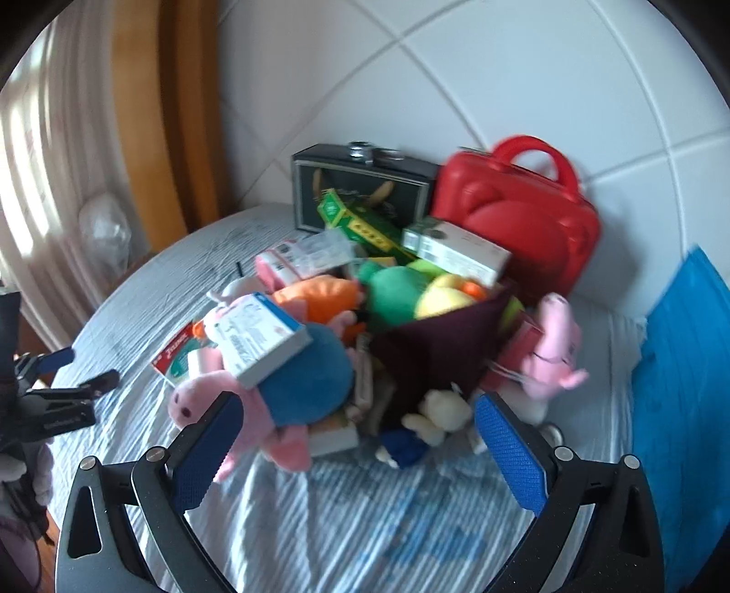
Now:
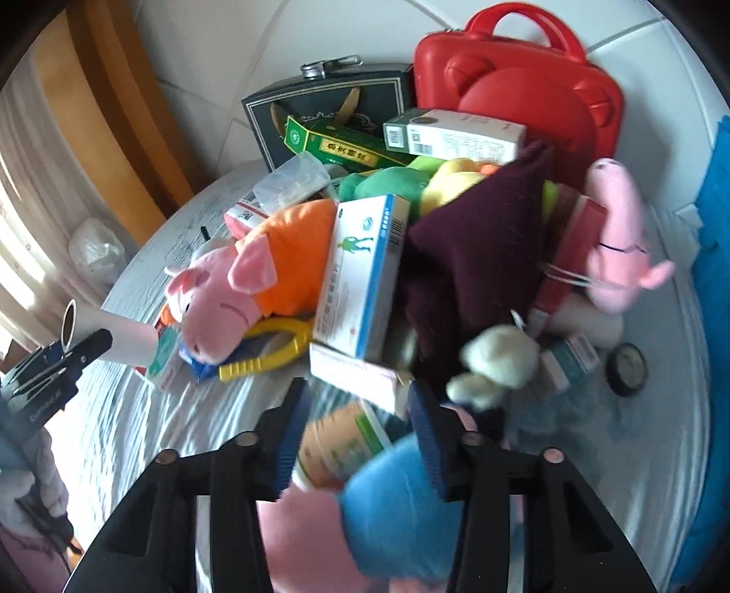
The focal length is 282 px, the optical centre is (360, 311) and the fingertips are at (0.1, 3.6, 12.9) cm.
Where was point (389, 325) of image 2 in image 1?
[376, 377]
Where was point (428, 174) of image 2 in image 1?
[427, 278]
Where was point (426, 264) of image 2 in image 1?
[412, 346]
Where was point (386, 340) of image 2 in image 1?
[373, 387]
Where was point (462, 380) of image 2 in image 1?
[413, 417]
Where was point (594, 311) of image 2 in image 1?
[523, 396]
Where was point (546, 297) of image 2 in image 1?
[487, 382]
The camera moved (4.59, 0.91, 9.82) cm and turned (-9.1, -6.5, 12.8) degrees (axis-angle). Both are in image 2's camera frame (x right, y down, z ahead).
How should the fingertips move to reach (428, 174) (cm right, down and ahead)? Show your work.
In image 1: (427, 278)
Lens distortion: too large to triangulate
Depth by eye ≈ 23.3 cm
Right of the camera ≈ 6.3 cm
Down from the camera ≈ -12.7 cm
From the fingertips = (right, down, depth) - fingertips = (6.3, -12.7, 23.3) - (0.1, 3.6, 12.9) = (6.2, -16.3, 10.4) cm
Between the fingers? no
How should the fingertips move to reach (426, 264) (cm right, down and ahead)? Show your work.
In image 1: (412, 346)
Lens distortion: too large to triangulate
Depth by eye ≈ 18.6 cm
Right of the camera ≈ 4.5 cm
Down from the camera ≈ -3.2 cm
From the fingertips = (right, down, depth) - fingertips = (4.5, -3.2, 18.6) - (0.1, 3.6, 12.9) = (4.4, -6.8, 5.7) cm
Between the fingers? no
